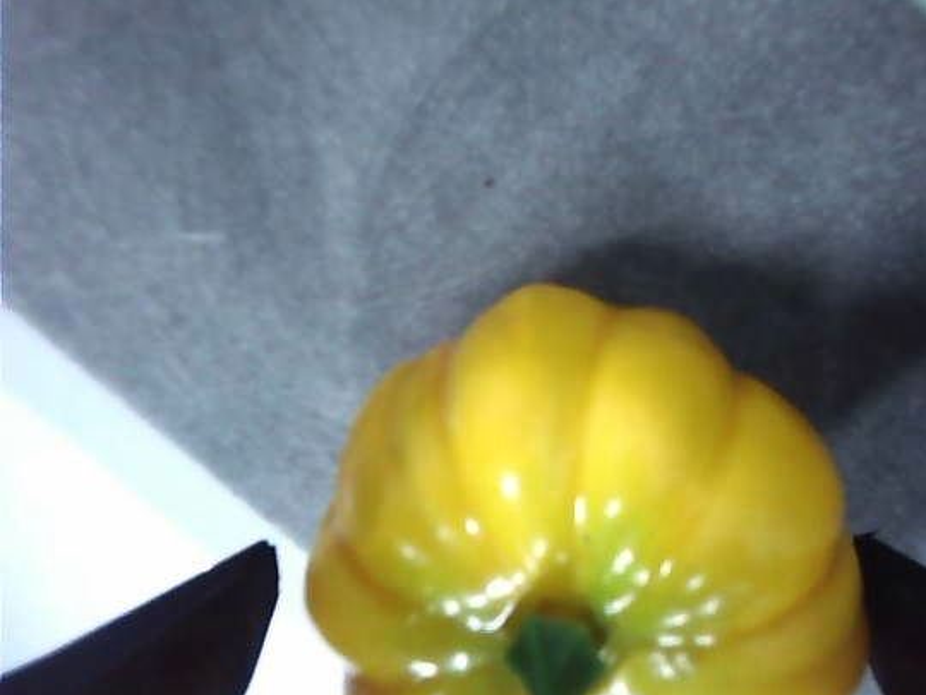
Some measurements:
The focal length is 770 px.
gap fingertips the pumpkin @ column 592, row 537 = 34 mm.
